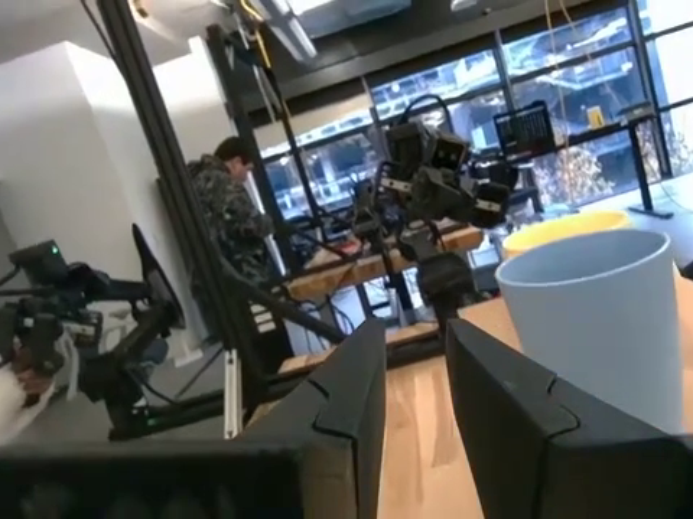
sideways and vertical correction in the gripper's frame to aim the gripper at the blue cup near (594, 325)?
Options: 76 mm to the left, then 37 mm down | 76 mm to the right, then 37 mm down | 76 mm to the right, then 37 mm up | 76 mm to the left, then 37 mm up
76 mm to the right, then 37 mm down
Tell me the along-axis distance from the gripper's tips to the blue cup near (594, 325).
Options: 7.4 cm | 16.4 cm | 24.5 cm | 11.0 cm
7.4 cm
